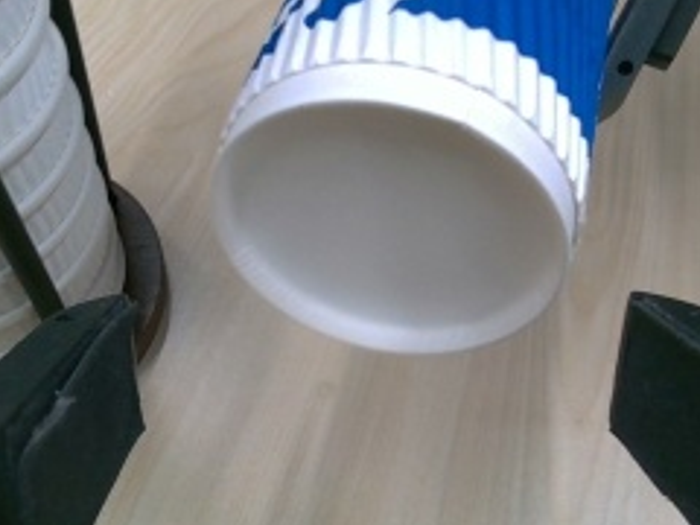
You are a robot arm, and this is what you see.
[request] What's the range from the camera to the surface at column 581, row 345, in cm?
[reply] 22.2 centimetres
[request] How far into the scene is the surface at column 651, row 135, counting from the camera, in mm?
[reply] 302 millimetres
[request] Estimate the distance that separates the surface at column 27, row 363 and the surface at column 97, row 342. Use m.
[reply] 0.010 metres
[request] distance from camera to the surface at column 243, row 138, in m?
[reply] 0.089 metres
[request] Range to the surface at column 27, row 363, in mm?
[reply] 72 millimetres
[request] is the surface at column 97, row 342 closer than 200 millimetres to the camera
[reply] Yes
